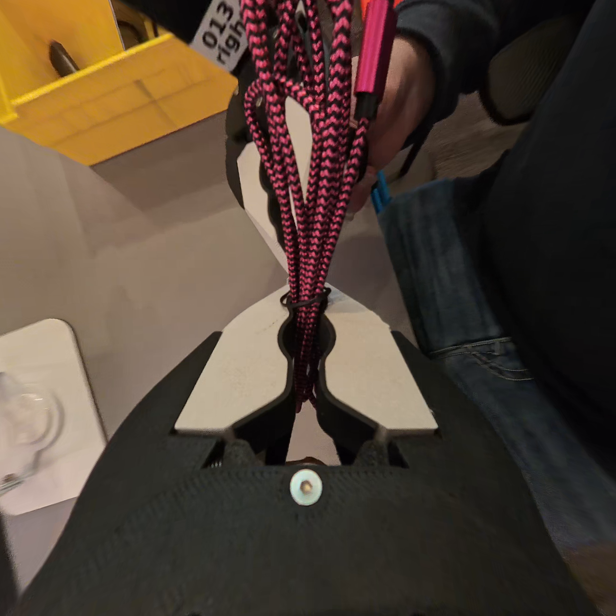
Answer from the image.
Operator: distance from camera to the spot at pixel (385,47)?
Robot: 66 mm.
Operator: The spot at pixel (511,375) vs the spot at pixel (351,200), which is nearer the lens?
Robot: The spot at pixel (351,200).
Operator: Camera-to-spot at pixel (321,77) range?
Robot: 76 mm.
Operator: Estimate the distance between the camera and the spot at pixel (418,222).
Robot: 353 mm.
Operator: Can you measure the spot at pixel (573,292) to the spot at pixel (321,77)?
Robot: 250 mm.
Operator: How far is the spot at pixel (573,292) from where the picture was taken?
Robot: 205 mm.
